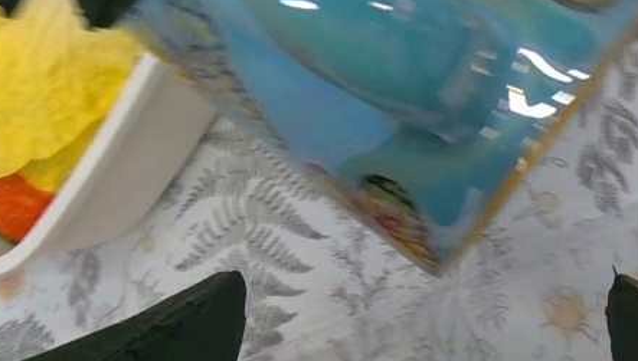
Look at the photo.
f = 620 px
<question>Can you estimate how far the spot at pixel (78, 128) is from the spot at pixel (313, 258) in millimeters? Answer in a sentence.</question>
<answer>The spot at pixel (313, 258) and the spot at pixel (78, 128) sit about 125 millimeters from each other.</answer>
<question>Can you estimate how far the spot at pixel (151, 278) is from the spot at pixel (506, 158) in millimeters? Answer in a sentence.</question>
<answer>The spot at pixel (506, 158) and the spot at pixel (151, 278) sit about 323 millimeters from each other.</answer>
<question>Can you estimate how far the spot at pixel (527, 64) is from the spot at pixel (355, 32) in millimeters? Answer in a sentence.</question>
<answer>The spot at pixel (355, 32) and the spot at pixel (527, 64) sit about 27 millimeters from each other.</answer>
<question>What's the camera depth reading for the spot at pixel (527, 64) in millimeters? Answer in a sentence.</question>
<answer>In camera coordinates, the spot at pixel (527, 64) has a depth of 86 millimeters.</answer>
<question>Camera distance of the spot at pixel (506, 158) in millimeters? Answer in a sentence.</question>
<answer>The estimated depth of the spot at pixel (506, 158) from the camera is 89 millimeters.</answer>
